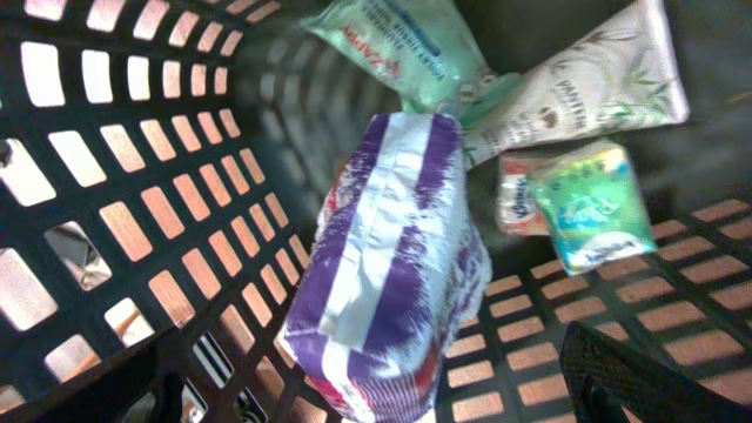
**Suppose the wrist-camera picture is spun 180 degrees. Of the Pantene tube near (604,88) or the packet near (583,183), which ends up closer to the image's top?**
the packet

**For someone standing in front of the camera and facing it, is the packet near (583,183) to their right or left?**
left

**Would turning the camera right reduce the error in centring the Pantene tube?**
yes

